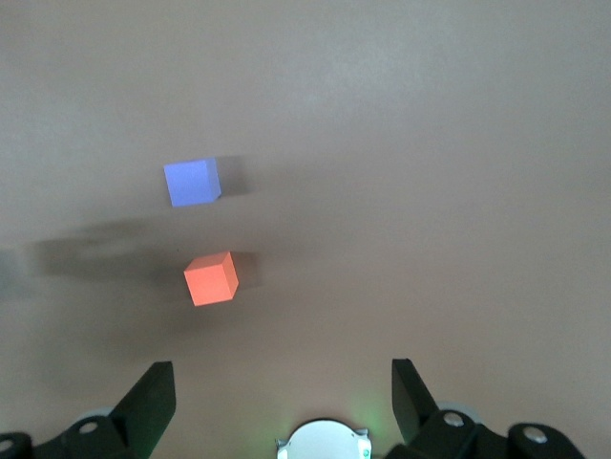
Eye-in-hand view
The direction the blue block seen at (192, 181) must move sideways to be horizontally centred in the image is right.
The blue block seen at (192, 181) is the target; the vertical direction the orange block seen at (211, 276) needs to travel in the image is up.
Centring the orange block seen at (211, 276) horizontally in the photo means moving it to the right.
